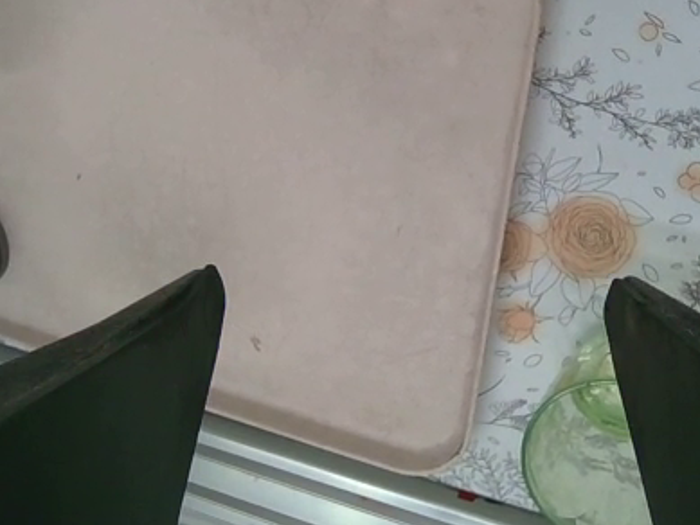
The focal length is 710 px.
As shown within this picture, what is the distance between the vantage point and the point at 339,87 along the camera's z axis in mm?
337

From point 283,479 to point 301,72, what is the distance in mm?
235

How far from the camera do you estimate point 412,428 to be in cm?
37.6

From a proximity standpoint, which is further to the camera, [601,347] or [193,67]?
[193,67]

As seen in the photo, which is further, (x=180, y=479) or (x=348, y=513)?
(x=348, y=513)

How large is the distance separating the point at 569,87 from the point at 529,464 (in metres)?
0.16

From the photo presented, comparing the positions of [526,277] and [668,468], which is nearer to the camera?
[668,468]

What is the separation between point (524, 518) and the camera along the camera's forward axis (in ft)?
1.22

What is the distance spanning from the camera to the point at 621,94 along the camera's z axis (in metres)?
0.29

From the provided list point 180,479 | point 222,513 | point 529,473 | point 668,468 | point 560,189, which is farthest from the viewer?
point 222,513

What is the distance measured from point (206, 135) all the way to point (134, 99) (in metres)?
0.05

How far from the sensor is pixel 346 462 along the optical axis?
40.7cm

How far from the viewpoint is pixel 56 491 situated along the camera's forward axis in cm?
8.9

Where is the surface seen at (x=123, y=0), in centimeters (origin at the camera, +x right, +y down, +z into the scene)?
(-11.9, -13.8, 37.3)

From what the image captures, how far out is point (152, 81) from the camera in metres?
0.38

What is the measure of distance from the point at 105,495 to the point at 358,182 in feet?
0.85

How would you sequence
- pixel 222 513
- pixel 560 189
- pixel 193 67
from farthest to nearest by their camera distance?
1. pixel 222 513
2. pixel 193 67
3. pixel 560 189

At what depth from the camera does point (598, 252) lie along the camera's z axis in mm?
312

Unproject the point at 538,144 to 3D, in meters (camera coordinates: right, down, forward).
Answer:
(0.085, -0.053, 0.308)

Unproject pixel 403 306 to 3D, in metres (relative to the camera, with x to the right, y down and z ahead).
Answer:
(0.028, 0.022, 0.357)

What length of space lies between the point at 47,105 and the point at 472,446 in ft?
0.99

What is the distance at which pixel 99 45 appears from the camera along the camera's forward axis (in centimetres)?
38.8
